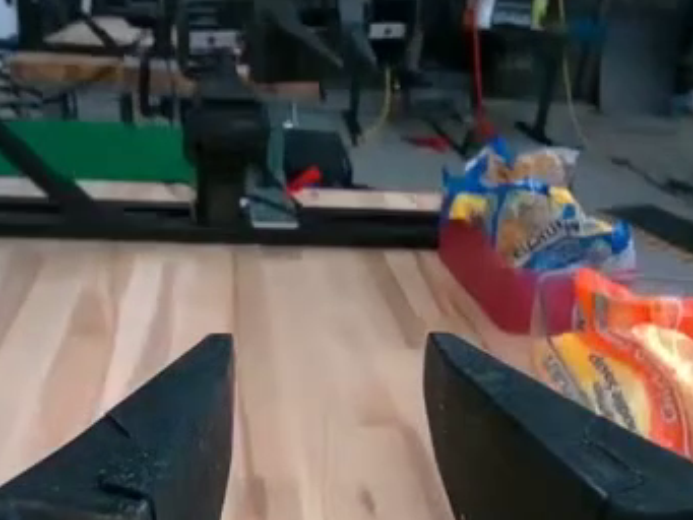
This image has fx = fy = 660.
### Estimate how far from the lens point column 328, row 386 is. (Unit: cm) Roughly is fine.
50cm

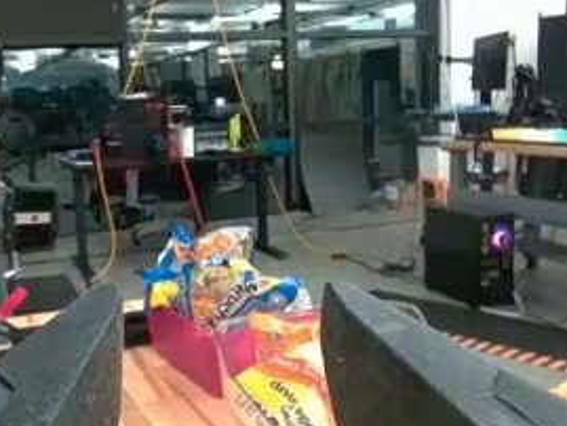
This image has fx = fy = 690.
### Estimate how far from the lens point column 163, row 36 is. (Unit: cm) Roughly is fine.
510cm

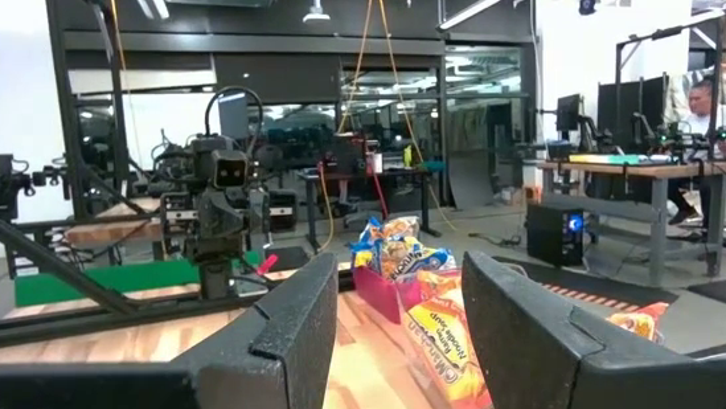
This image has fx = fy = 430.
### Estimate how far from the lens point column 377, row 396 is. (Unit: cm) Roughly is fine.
47cm

